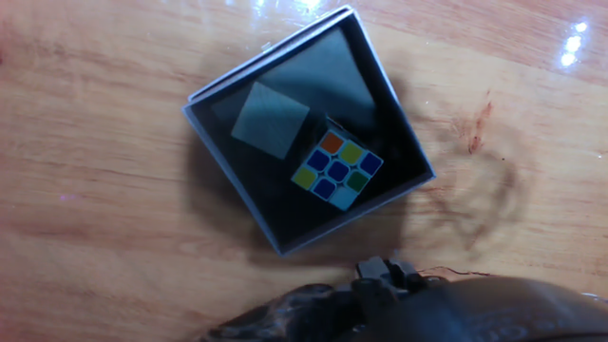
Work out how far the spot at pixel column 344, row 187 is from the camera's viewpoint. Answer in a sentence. The spot at pixel column 344, row 187 has a depth from the camera of 35.6 cm.
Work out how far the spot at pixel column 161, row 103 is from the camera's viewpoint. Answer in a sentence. The spot at pixel column 161, row 103 has a depth from the camera of 39.0 cm.
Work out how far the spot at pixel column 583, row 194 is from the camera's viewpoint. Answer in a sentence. The spot at pixel column 583, row 194 has a depth from the camera of 44.8 cm.
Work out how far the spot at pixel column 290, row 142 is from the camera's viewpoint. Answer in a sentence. The spot at pixel column 290, row 142 has a depth from the camera of 35.1 cm.
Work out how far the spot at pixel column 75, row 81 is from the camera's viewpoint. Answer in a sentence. The spot at pixel column 75, row 81 has a depth from the camera of 37.9 cm.
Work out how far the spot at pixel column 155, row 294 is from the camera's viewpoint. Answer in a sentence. The spot at pixel column 155, row 294 has a depth from the camera of 45.0 cm.
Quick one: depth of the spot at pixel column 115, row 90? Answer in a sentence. The range from the camera to the spot at pixel column 115, row 90 is 38.4 cm.
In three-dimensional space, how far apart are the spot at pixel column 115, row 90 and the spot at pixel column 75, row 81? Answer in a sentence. The distance separating the spot at pixel column 115, row 90 and the spot at pixel column 75, row 81 is roughly 3.4 cm.
